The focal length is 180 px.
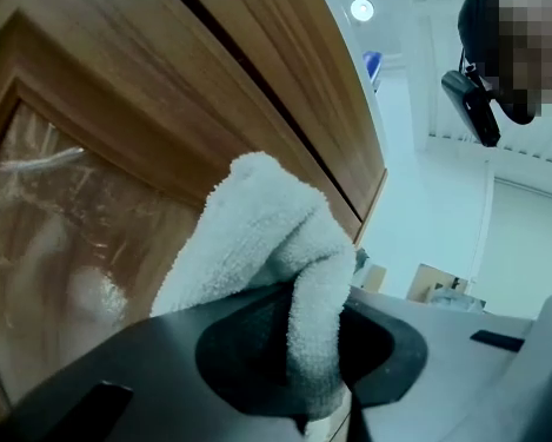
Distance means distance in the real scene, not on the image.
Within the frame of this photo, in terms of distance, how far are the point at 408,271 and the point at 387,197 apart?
1173 millimetres

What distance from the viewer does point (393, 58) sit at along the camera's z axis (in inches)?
105.17

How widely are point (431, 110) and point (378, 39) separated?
123.42 inches

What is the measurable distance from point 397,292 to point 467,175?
208.5cm

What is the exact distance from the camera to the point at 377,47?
112.68 inches

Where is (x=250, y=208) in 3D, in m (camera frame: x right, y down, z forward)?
(-0.010, -0.005, 0.071)

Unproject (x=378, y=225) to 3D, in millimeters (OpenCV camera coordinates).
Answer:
(1537, 103, 2426)

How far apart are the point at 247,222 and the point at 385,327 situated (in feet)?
0.249

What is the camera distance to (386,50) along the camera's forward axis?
276.3cm

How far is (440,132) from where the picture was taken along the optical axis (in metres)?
1.907

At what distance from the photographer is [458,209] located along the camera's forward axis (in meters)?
1.733

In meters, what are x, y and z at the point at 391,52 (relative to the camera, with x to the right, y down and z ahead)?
(2.826, -4.298, 2.742)

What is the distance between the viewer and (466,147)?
170.2 centimetres

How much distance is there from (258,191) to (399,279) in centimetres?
271.7

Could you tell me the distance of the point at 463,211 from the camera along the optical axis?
1.684 m

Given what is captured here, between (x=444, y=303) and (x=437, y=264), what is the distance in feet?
2.581

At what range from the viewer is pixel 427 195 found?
2.055 m

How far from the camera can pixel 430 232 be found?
1938 mm
